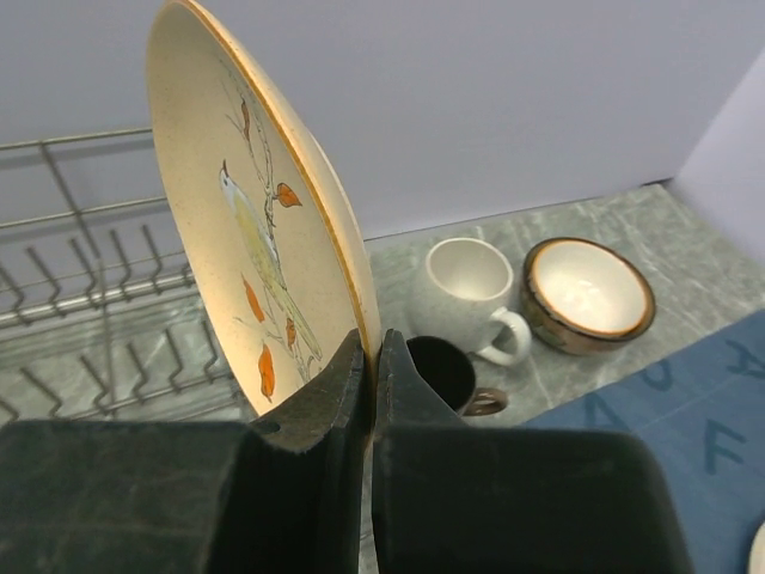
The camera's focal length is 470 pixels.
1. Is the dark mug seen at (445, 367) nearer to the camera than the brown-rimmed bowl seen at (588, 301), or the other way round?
The dark mug, it seems.
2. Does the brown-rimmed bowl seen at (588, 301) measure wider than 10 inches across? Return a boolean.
false
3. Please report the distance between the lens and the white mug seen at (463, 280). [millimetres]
458 millimetres from the camera.
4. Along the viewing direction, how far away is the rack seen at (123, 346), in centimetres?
43 centimetres or so.
